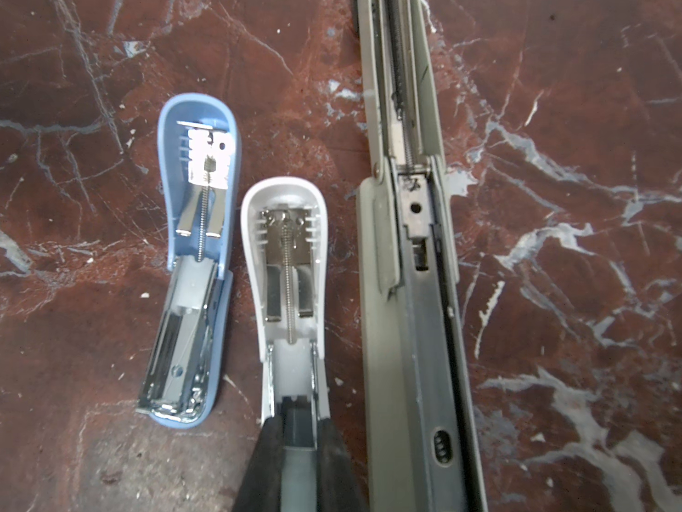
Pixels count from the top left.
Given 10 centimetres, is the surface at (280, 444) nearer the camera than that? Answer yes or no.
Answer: Yes.
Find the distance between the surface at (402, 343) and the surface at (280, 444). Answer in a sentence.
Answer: Between the surface at (402, 343) and the surface at (280, 444), the distance is 5.0 centimetres.
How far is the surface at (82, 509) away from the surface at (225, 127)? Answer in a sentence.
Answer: The surface at (225, 127) lies at a distance from the surface at (82, 509) of about 14.3 centimetres.
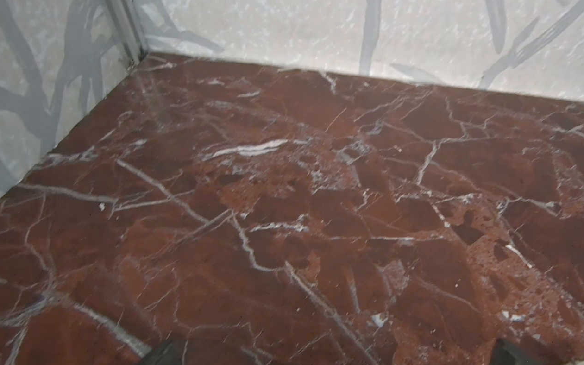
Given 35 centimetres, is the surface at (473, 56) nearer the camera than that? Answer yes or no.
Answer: No.
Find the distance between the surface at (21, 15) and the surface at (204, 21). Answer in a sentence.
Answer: Between the surface at (21, 15) and the surface at (204, 21), the distance is 21.8 centimetres.
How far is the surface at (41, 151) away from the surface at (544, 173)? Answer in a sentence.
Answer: The surface at (544, 173) lies at a distance from the surface at (41, 151) of about 63.8 centimetres.
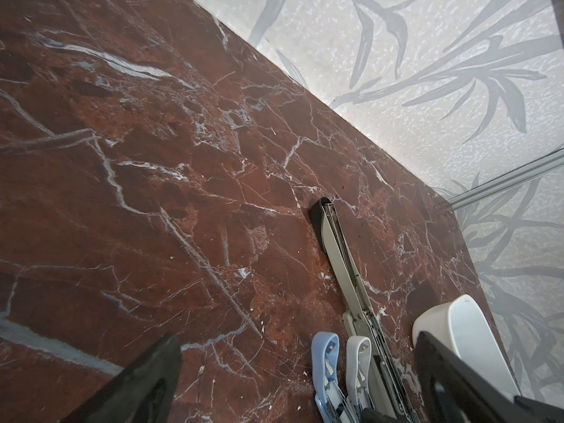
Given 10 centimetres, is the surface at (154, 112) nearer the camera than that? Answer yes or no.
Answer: No.
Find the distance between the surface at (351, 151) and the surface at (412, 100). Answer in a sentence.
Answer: Between the surface at (351, 151) and the surface at (412, 100), the distance is 20.4 centimetres.
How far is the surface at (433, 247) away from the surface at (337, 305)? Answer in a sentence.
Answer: The surface at (337, 305) lies at a distance from the surface at (433, 247) of about 38.3 centimetres.
